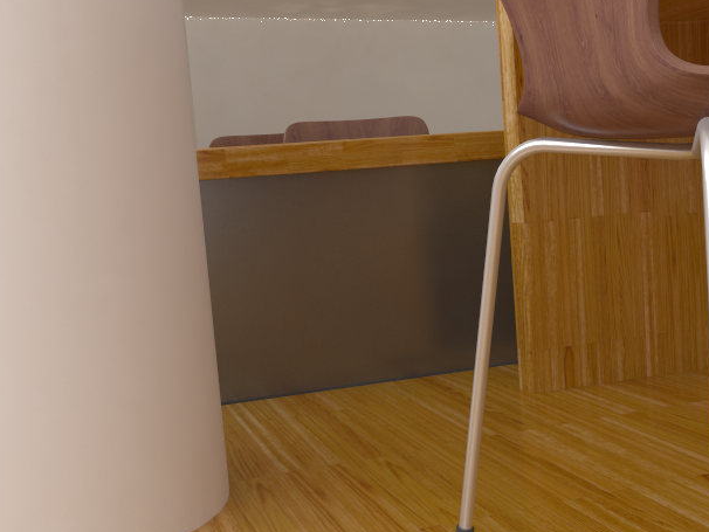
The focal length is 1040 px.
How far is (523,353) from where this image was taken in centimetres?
158

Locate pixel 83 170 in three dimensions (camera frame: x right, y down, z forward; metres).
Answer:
(-0.25, -0.09, 0.98)

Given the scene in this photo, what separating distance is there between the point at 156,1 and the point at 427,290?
847mm

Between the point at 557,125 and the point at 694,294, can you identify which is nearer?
the point at 557,125

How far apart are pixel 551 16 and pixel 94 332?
51cm

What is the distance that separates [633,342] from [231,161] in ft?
2.29

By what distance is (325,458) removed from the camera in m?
1.30

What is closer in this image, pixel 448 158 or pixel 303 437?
pixel 303 437

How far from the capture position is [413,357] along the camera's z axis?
178 cm

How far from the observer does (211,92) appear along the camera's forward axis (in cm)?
1248

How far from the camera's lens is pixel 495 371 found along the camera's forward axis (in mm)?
1767

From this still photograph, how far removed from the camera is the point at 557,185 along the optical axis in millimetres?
1556

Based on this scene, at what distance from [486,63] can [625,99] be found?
42.8ft

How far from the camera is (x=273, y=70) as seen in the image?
12.7 meters

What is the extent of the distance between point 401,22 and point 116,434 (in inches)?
493

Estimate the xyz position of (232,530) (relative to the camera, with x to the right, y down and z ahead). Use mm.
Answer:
(-125, 271, 1063)

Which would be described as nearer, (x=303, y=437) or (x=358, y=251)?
(x=303, y=437)

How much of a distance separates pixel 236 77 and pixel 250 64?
9.1 inches

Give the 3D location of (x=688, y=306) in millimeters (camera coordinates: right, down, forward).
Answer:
(535, 65, 1633)

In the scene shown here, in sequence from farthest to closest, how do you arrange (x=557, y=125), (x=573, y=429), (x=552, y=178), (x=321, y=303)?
(x=321, y=303) > (x=552, y=178) > (x=573, y=429) > (x=557, y=125)

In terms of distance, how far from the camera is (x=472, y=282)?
1798 mm

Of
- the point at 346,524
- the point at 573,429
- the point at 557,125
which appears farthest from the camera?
the point at 573,429

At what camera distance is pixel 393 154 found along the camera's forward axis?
5.69 feet
